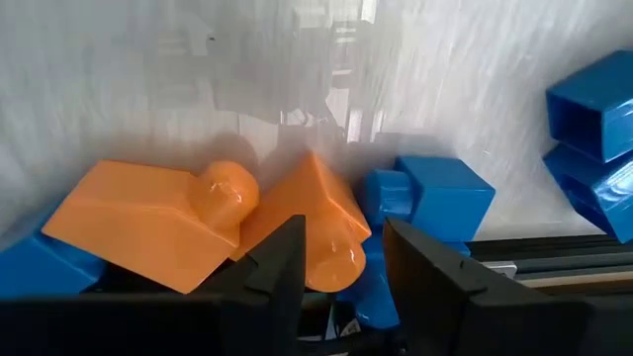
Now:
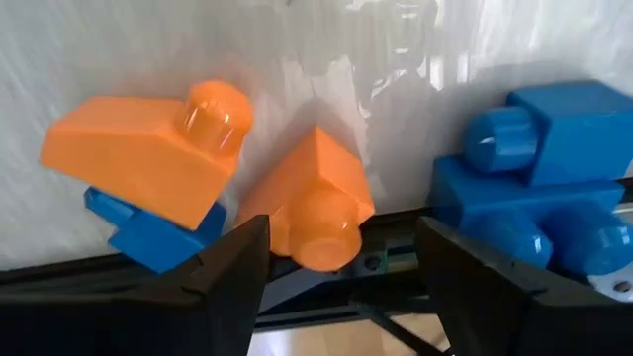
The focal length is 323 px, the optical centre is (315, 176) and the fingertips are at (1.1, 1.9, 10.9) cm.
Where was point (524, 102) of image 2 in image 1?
[407, 169]
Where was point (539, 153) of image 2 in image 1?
[413, 214]
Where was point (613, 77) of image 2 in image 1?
[471, 160]
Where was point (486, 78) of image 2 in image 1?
[380, 142]
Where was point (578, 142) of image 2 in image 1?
[441, 209]
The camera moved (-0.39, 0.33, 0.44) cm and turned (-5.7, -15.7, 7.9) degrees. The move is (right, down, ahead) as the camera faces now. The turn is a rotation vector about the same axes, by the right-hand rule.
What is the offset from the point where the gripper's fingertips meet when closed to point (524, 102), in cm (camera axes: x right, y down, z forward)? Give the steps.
Same point in image 1: (407, 169)
Lens distortion: small, but the shift is too small to rely on once the turn is undone
Depth ≈ 13.0 cm
Right of the camera = (x − centre x) × depth / focal length = (524 − 315) × 13.0 / 323 = 8.4 cm
Down from the camera = (y − centre y) × depth / focal length = (102 − 176) × 13.0 / 323 = -3.0 cm
From the fingertips = (right, down, depth) − fingertips = (8.4, -3.0, 13.0) − (1.1, 1.9, 10.9) = (7.3, -4.9, 2.1) cm
Between the fingers? no
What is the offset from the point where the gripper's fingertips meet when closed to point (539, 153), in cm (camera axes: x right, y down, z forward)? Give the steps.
Same point in image 1: (413, 214)
Lens distortion: small, but the shift is too small to rely on once the turn is undone
Depth ≈ 12.4 cm
Right of the camera = (x − centre x) × depth / focal length = (539 − 315) × 12.4 / 323 = 8.6 cm
Down from the camera = (y − centre y) × depth / focal length = (153 − 176) × 12.4 / 323 = -0.9 cm
From the fingertips = (right, down, depth) − fingertips = (8.6, -0.9, 12.4) − (1.1, 1.9, 10.9) = (7.5, -2.8, 1.5) cm
Between the fingers? no
